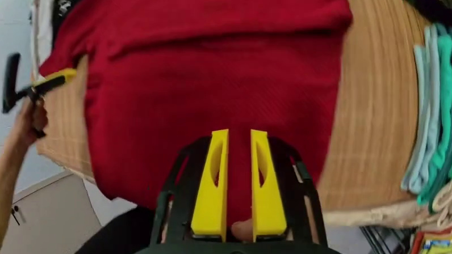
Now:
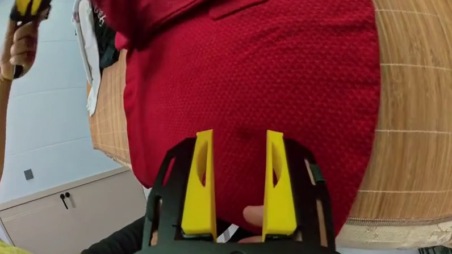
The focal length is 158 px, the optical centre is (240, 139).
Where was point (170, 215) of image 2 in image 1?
on the gripper
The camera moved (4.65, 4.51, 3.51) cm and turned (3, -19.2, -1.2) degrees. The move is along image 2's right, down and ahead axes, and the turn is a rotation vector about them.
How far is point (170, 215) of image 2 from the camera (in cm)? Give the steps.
In image 1: it moves with the camera, so can't triangulate
Depth by eye ≈ 6.4 cm
